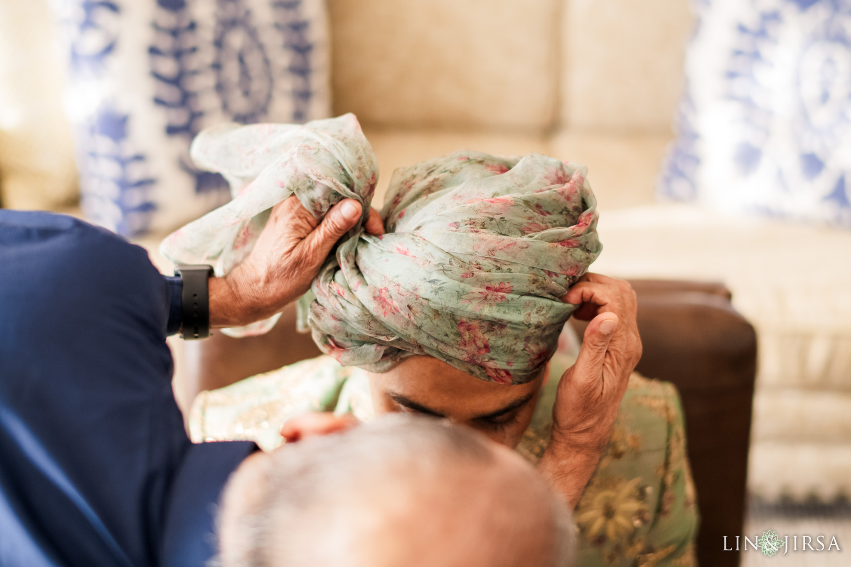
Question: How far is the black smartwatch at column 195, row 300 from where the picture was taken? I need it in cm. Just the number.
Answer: 71

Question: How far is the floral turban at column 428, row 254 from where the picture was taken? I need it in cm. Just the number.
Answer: 61

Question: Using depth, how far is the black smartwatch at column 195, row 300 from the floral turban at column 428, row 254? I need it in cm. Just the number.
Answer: 23

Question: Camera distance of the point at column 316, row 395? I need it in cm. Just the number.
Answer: 86

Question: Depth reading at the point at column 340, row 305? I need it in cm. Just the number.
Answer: 64

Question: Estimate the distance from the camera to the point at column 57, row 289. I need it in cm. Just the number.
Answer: 55

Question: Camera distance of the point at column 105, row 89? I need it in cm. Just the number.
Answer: 102

